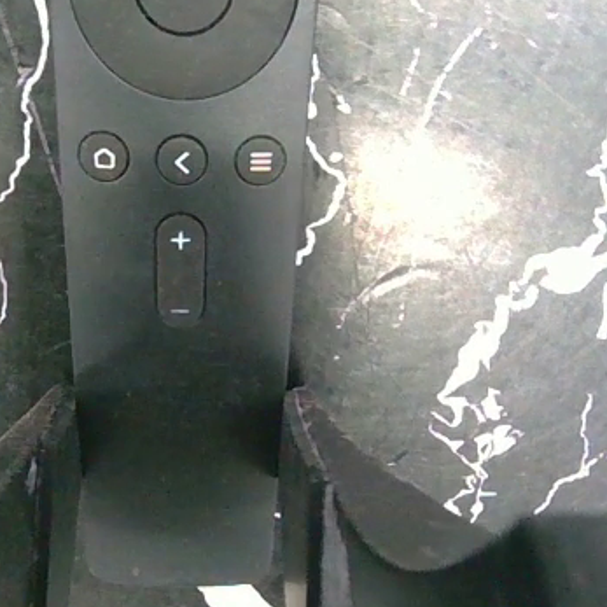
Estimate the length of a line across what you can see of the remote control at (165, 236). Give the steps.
Actual span ≈ 3.7 cm
Edges: (65, 236), (300, 236)
Span in pixels = 300 − 65 = 235 px
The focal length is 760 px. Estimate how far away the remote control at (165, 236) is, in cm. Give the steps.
Distance from the camera = focal length × actual span / span in pixels = 760 × 3.7 / 235 = 12.0 cm
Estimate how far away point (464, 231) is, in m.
0.135
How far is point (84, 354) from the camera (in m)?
0.132
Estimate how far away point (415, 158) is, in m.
0.129
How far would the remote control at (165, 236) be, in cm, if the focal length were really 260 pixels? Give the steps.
Distance from the camera = focal length × actual span / span in pixels = 260 × 3.7 / 235 = 4.1 cm
